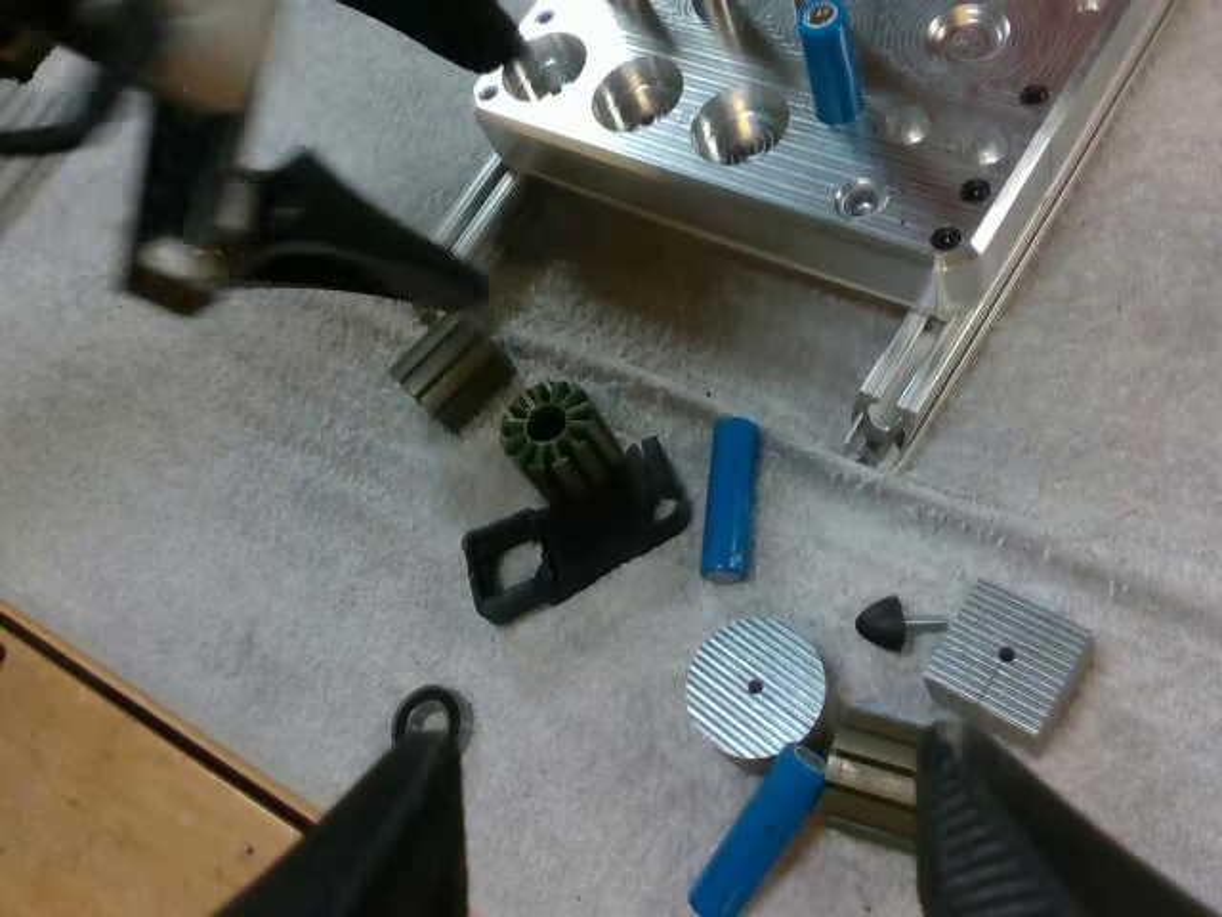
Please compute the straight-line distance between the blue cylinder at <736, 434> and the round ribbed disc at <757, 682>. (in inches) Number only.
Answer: 4.1
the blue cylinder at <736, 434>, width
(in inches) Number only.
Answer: 0.7
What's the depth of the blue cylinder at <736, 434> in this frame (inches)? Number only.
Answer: 17.7
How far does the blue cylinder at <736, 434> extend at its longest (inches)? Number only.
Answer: 2.6
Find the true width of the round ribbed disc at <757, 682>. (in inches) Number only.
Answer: 1.8
